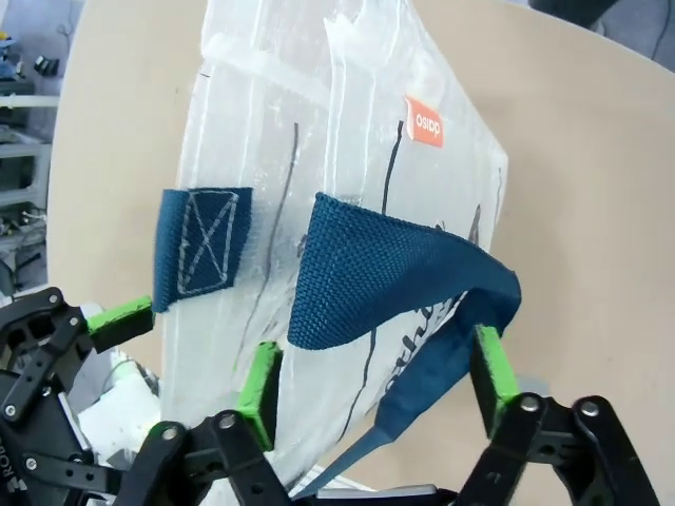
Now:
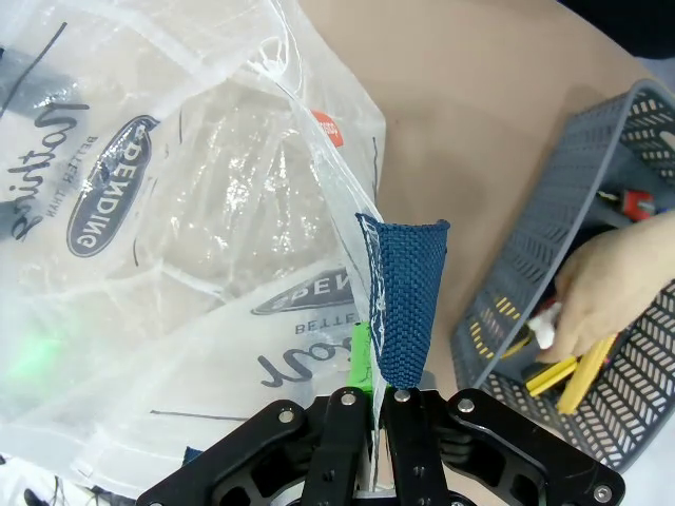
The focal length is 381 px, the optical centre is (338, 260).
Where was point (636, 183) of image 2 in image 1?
out of view
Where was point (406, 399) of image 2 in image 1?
on the gripper
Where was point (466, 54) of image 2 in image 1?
[562, 129]
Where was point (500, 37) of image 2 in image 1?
[591, 103]
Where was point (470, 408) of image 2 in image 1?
on the gripper
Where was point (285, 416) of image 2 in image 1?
on the gripper
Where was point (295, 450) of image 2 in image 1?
on the gripper
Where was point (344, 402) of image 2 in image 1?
on the gripper
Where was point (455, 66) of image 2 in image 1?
[552, 145]
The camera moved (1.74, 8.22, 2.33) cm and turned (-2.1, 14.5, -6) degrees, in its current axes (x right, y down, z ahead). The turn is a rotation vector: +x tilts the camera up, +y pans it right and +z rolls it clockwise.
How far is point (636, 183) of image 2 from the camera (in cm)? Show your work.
Same point in image 1: out of view, so can't triangulate
Depth by eye: about 31.4 cm
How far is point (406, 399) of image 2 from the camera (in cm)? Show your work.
Same point in image 1: it moves with the camera, so can't triangulate
Depth by eye: about 10.3 cm
